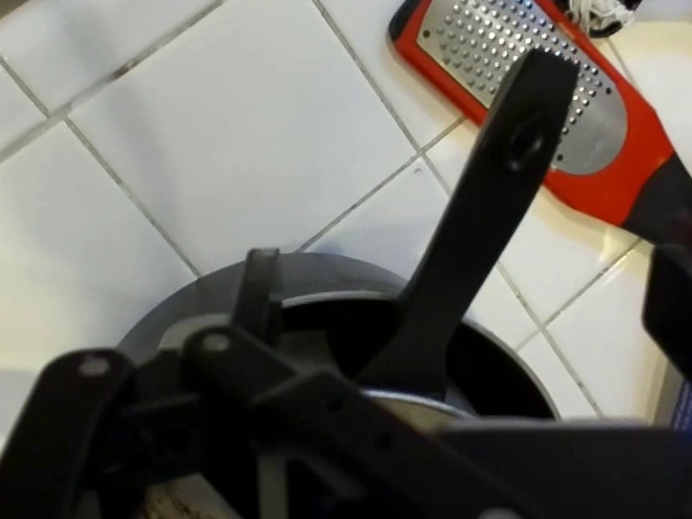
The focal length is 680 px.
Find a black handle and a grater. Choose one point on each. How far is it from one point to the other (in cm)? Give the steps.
Black handle: at (511, 157), depth: about 17.9 cm
Grater: at (473, 19), depth: about 30.3 cm
Gap in the image plane: about 6.8 cm
Depth gap = 30.3 - 17.9 = 12.4 cm
Total distance = sqrt(gap in the image plane^2 + depth gap^2) = sqrt(6.8^2 + 12.4^2) = 14.1 cm
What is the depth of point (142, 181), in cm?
27.8
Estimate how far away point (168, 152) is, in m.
0.280
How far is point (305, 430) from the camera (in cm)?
8.7
